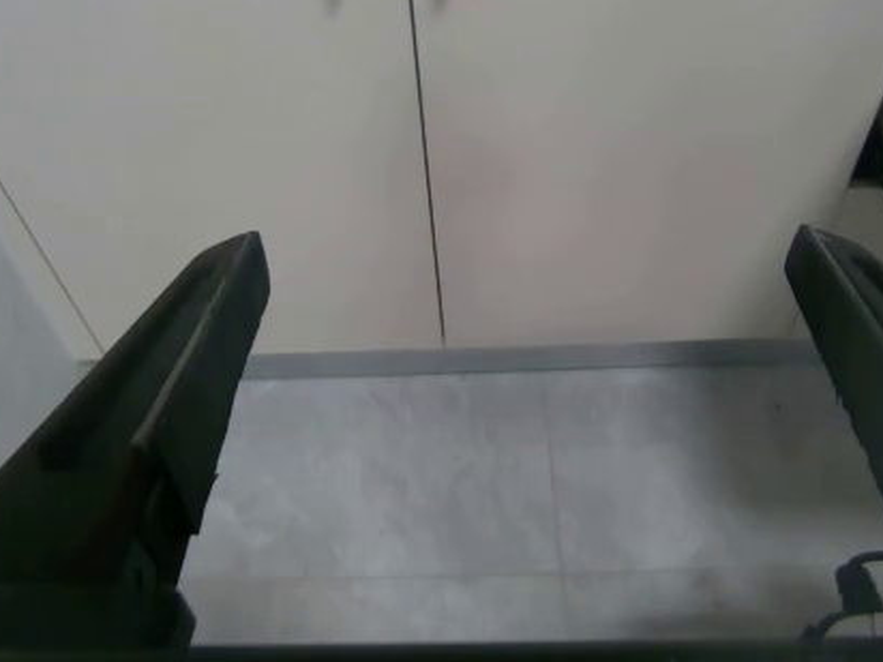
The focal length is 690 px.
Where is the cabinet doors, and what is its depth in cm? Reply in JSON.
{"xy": [440, 84], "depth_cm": 58.8}
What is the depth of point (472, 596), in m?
0.758
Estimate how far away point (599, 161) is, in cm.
65.5
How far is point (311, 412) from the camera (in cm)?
91.1
